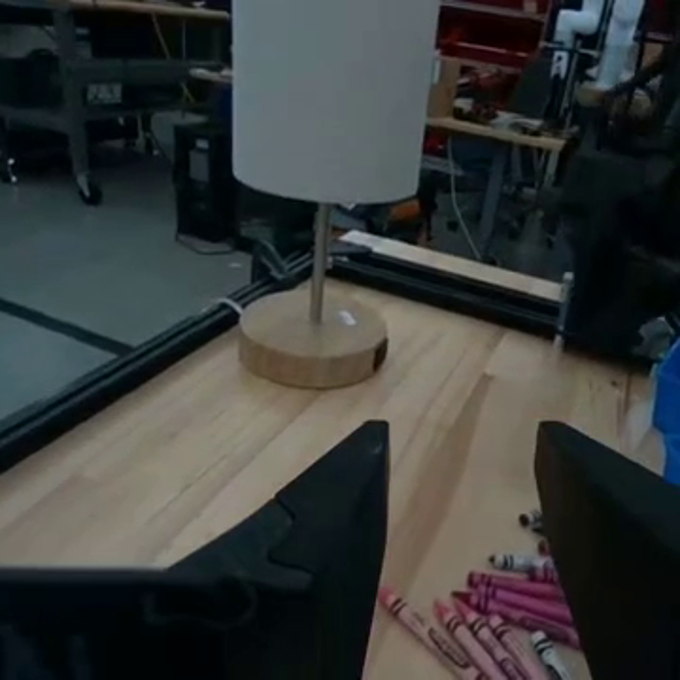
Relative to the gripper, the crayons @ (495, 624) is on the right.
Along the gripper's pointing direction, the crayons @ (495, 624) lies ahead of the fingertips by 17.7cm.
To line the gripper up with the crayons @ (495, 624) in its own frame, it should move 3.7cm to the right and 21.4cm down.
